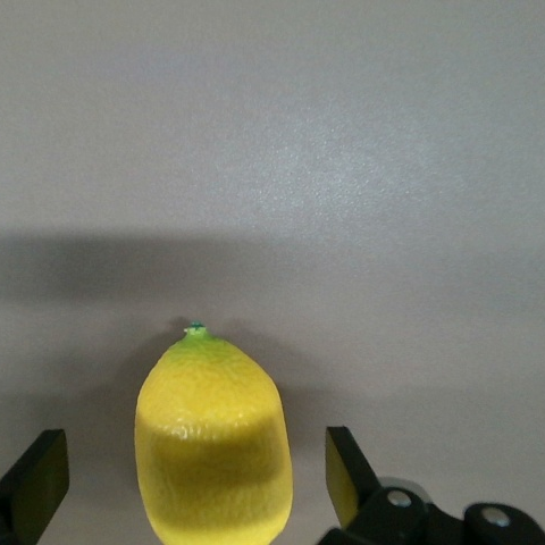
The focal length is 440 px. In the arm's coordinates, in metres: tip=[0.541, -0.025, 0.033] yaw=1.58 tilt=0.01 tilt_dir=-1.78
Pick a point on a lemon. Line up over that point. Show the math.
Lemon: pixel (212, 447)
Going straight down, the gripper lands at: (197, 434)
Gap right in the image ~ 0.007 m
Gap up in the image ~ 0.001 m
Image right, in the arm's axes = (cos(yaw), sin(yaw)) = (cos(1.58), sin(1.58)) = (-0.009, 1.000)
Image up, in the arm's axes = (-sin(yaw), cos(yaw)) = (-1.000, -0.009)
Move = gap right * image right + gap up * image up = 0.007 * (-0.009, 1.000) + 0.001 * (-1.000, -0.009) = (-0.001, 0.007) m
New position = tip + move = (0.541, -0.025) + (-0.001, 0.007) = (0.540, -0.018) m
Length of the move = sqrt((-0.001)**2 + 0.007**2) = 0.007 m
Lined up before the move (within 0.02 m)? 0.007 < 0.02, so yes
